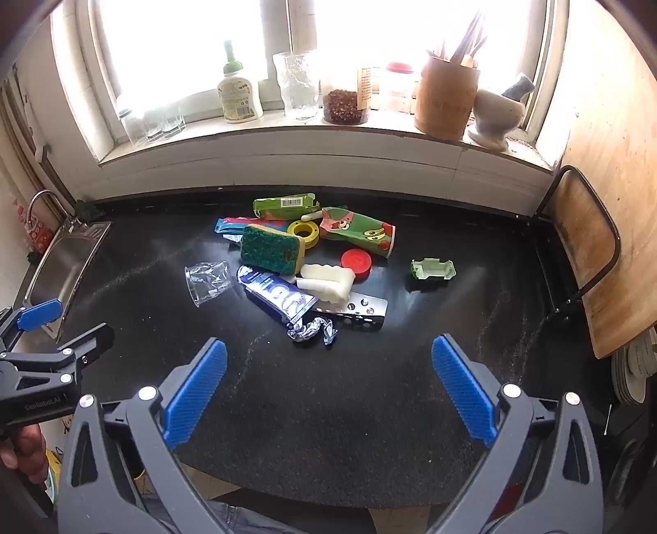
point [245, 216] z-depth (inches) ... 19.4
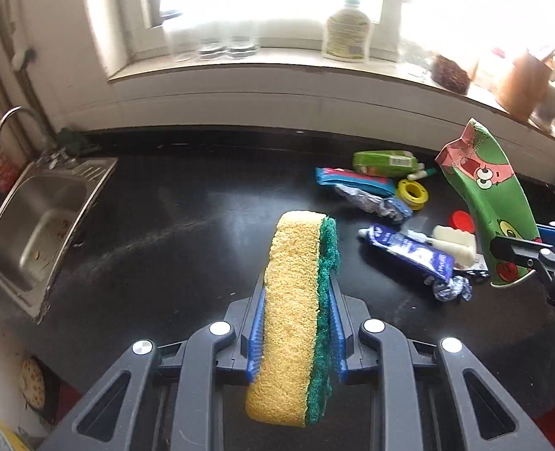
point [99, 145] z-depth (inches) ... 20.6
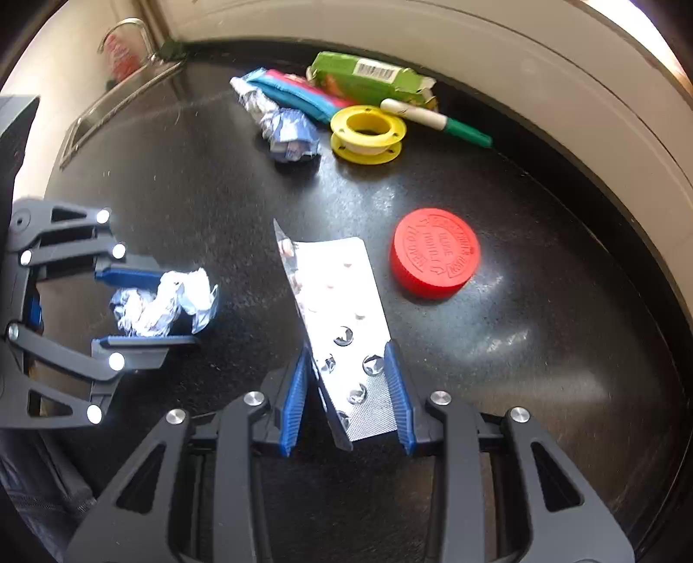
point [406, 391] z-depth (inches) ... 3.2
